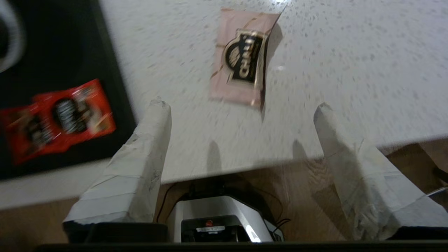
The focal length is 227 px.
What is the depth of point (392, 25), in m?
0.19
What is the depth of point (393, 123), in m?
0.20
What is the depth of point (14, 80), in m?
0.29
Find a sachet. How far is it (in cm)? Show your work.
Position in the image: (242, 58)
Edges: (214, 52), (266, 61)
Size in pixels = √((266 - 214)² + (61 - 52)²) = 53 px
Real size ≈ 5.2 cm
Distance = focal length · real size / size in pixels = 227 · 5.2 / 53 = 22.3 cm
